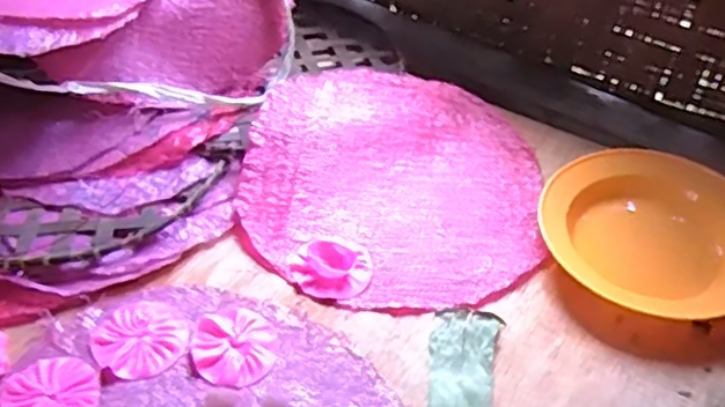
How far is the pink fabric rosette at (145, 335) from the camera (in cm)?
63.5
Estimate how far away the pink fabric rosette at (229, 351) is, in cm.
63.4
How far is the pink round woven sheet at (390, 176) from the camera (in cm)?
77.3
